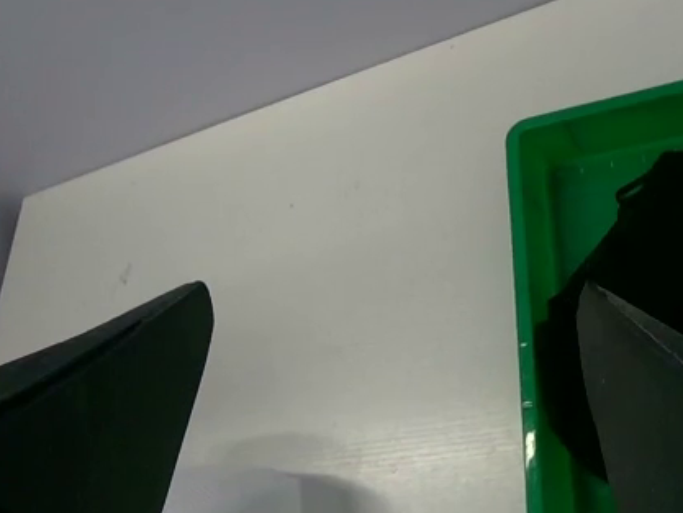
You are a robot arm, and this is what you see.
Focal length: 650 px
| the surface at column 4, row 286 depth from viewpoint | 94.6 cm |
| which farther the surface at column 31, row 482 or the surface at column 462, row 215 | the surface at column 462, row 215 |
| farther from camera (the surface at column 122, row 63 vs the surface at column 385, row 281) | the surface at column 122, row 63 |
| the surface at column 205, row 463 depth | 64.5 cm |
